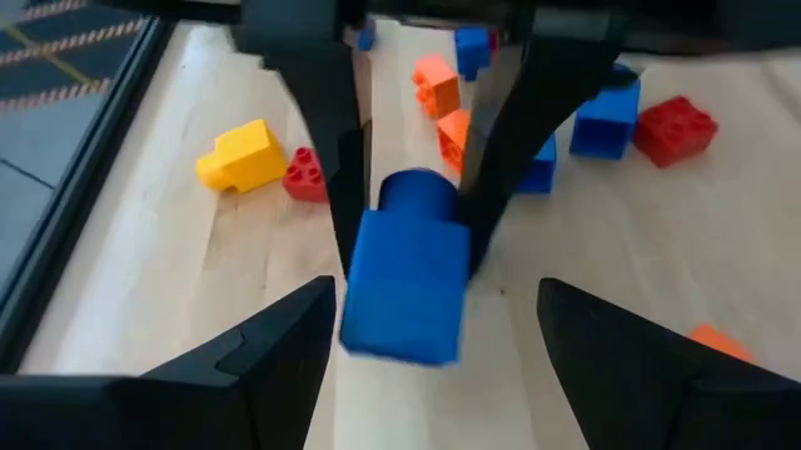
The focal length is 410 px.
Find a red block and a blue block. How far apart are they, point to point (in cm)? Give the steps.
Red block: pixel (677, 129), depth: about 22.7 cm
Blue block: pixel (607, 113), depth: about 22.8 cm
Offset in the image plane: about 4.1 cm
Depth offset = 22.8 - 22.7 = 0.1 cm
Straight-line distance = sqrt(offset in the image plane^2 + depth offset^2) = sqrt(4.1^2 + 0.1^2) = 4.1 cm
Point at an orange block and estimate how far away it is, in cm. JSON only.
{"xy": [434, 79], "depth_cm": 27.3}
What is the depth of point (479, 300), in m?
0.216
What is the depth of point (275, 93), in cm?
35.3
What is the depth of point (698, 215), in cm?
21.8
